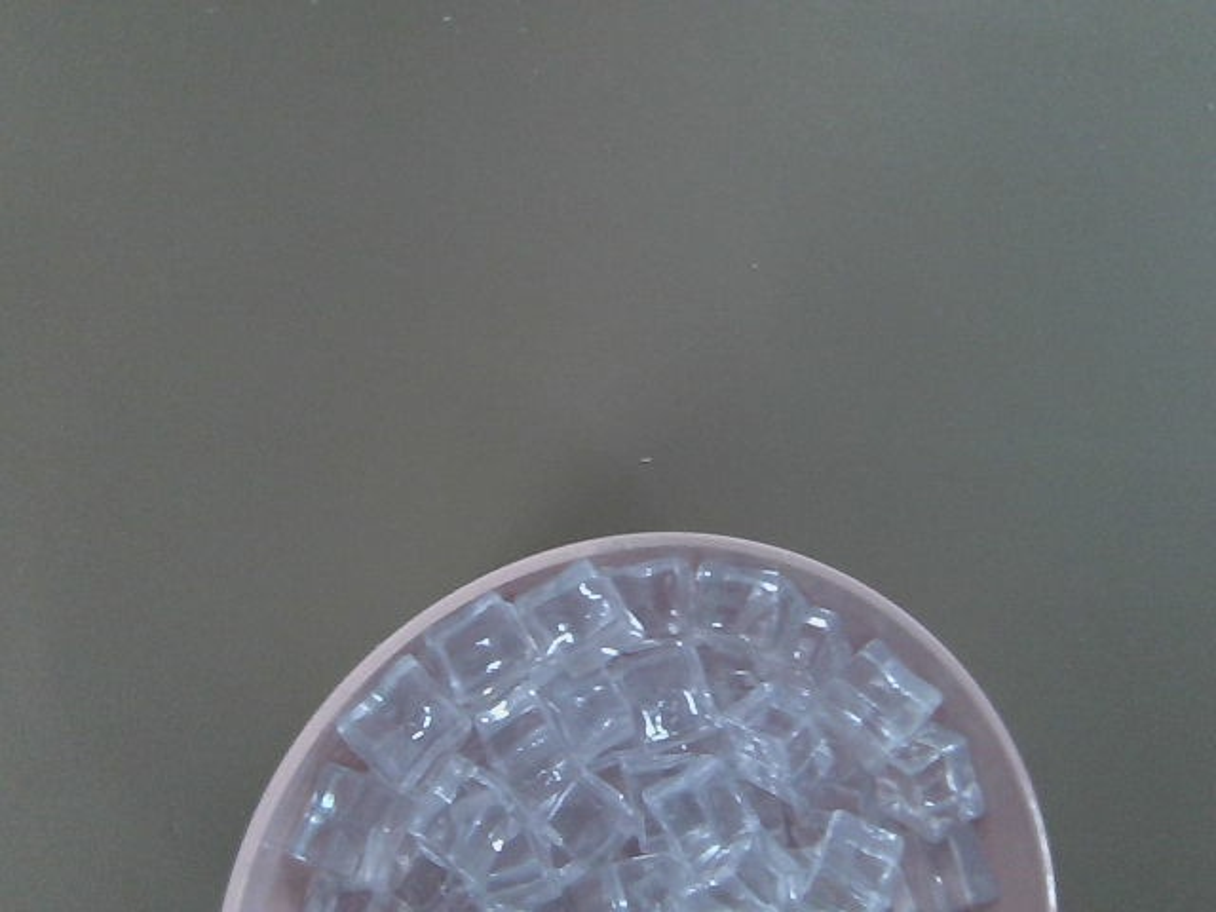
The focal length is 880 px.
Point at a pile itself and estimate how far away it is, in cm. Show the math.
Location: (660, 732)
Edges: (341, 734), (958, 734)
Size in pixels = 958 - 341 = 617 px
Actual size ≈ 15.2 cm
Depth = focal length * actual size / size in pixels = 880 * 15.2 / 617 = 21.7 cm
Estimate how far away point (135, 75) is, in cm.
27.2
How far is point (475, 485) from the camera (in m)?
0.29
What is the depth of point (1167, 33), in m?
0.34
